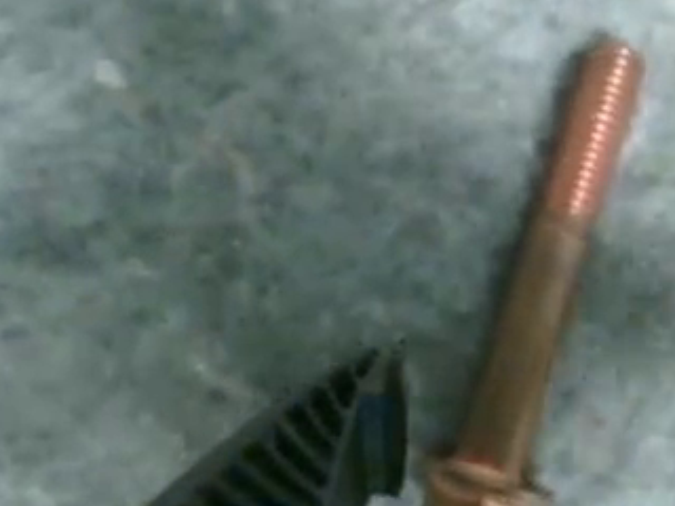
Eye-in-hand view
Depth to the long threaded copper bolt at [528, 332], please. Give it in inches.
5.2

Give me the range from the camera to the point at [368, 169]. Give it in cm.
14.5

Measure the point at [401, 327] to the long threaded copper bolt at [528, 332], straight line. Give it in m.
0.020

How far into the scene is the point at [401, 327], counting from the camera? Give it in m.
0.142

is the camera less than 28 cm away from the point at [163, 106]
yes

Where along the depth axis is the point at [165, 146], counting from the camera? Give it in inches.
5.9

